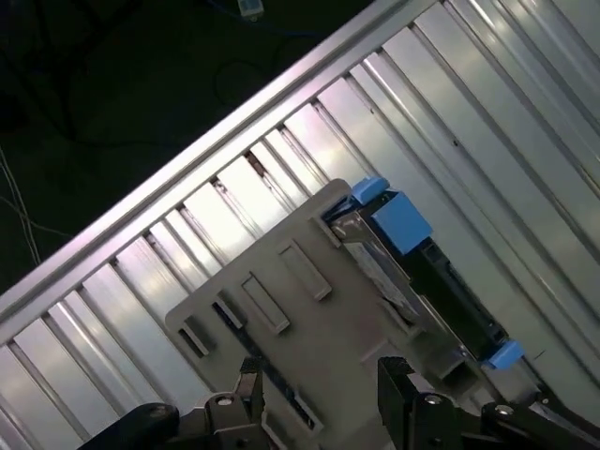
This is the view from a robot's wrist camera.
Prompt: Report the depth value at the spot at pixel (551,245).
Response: Close to 34.3 cm.

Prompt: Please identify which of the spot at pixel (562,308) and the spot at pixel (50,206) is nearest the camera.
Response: The spot at pixel (562,308) sits closer.

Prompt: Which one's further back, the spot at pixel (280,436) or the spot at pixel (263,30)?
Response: It's the spot at pixel (263,30).

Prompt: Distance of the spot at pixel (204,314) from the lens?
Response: Depth: 33.1 cm.

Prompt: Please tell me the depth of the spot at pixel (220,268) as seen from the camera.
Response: Estimated at 34.0 cm.

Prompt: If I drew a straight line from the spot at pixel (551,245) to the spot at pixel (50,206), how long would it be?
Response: Just about 131.0 cm.

